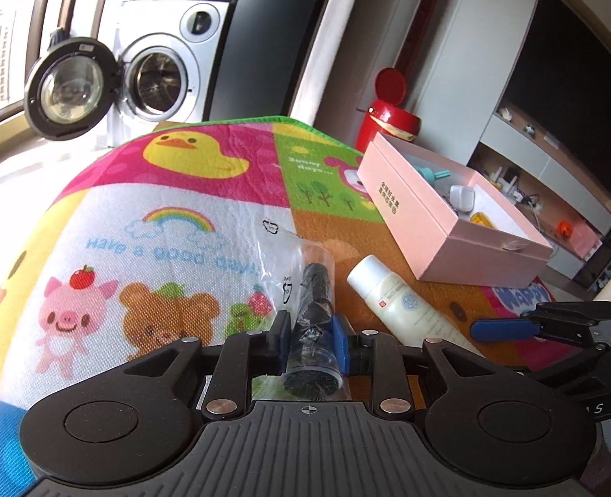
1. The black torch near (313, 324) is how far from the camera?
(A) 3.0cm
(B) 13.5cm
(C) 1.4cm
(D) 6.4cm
(B) 13.5cm
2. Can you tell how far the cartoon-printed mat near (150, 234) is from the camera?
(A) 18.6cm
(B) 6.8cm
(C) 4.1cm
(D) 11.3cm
(A) 18.6cm
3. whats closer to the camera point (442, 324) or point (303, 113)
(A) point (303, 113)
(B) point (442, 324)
(B) point (442, 324)
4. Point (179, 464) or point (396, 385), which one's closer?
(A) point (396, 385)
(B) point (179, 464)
(B) point (179, 464)
